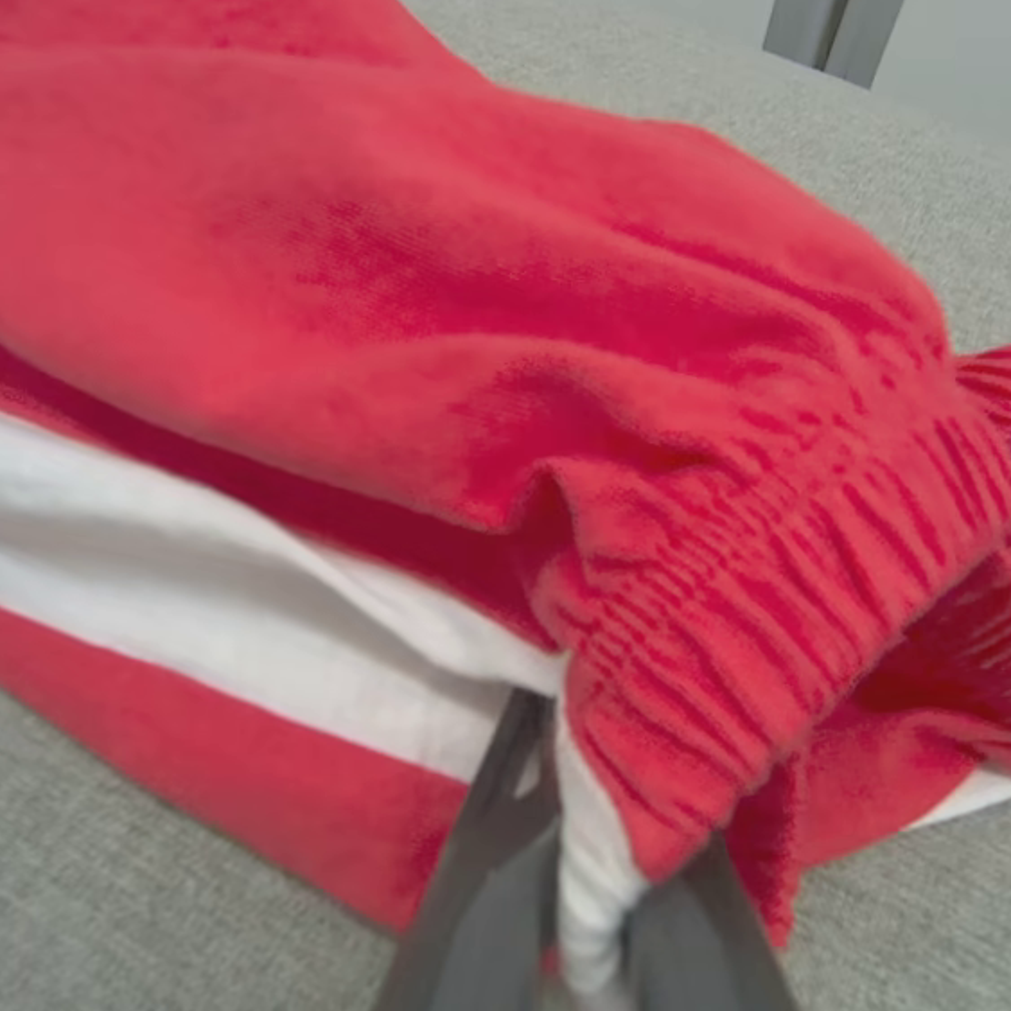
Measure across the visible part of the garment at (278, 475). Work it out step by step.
Real size: about 10.7 cm
Opposite edges: (125, 772), (483, 79)
Size in the image = sqrt((483 - 125)^2 + (772 - 79)^2) = 780 px
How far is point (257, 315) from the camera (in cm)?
11.7
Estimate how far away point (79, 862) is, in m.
0.115
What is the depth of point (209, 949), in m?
0.111
